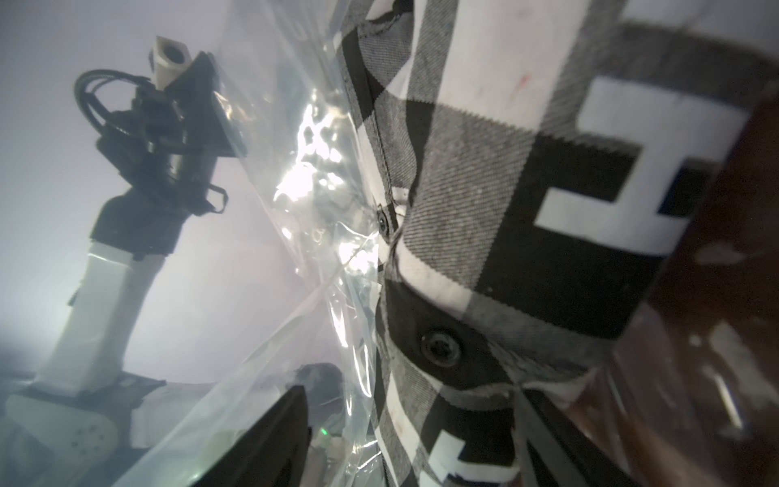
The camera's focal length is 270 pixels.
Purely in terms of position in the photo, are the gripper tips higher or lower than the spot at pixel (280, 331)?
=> In the photo, the gripper tips appear lower than the spot at pixel (280, 331).
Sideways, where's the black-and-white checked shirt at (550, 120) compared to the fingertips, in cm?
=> It comes to 3.0cm right.
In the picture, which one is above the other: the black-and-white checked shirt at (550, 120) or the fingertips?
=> The black-and-white checked shirt at (550, 120) appears above the fingertips in the picture.
